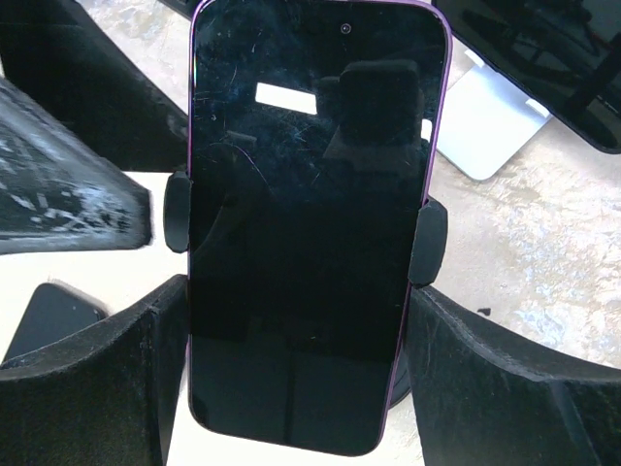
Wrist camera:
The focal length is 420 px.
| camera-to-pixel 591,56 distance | 22.5 cm |
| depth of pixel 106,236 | 9.1 cm |
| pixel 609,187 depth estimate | 29.0 cm |
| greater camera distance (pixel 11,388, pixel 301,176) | pixel 301,176 |
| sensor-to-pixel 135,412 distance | 9.1 cm |
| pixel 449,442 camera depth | 9.7 cm |
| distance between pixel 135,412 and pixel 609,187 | 32.1 cm |
